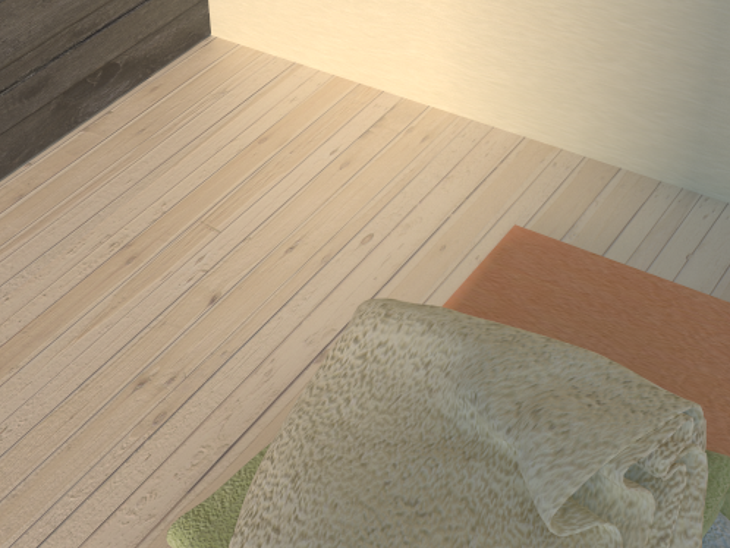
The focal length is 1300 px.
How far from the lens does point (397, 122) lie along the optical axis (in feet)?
6.02

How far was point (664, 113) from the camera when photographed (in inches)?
65.3

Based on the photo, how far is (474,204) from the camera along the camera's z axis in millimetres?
1685

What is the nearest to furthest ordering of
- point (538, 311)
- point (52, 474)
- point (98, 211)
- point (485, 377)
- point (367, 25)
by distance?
point (485, 377)
point (52, 474)
point (538, 311)
point (98, 211)
point (367, 25)

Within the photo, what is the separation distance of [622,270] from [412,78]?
0.45 meters

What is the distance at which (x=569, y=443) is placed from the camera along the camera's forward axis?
1.08m

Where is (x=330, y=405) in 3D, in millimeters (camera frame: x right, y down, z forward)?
(-32, 118, 1192)

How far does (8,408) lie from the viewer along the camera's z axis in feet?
4.62

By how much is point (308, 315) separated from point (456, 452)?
41 centimetres

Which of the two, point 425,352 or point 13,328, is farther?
point 13,328

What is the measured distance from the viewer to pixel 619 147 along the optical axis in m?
1.73

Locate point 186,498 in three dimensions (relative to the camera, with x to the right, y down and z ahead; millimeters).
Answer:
(-179, 225, 1314)

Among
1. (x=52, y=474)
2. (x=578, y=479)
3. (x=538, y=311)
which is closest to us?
(x=578, y=479)

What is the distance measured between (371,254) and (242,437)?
333 mm

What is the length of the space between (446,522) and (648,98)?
77 centimetres

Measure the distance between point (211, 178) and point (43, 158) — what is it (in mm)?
245

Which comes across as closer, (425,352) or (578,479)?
(578,479)

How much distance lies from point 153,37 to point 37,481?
0.81 m

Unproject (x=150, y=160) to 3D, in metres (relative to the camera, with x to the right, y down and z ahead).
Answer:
(-0.30, -0.16, 1.77)

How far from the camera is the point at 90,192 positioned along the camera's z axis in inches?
67.3

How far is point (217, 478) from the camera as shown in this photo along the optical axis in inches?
52.5

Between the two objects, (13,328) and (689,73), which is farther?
(689,73)

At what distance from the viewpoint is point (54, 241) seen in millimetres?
1632
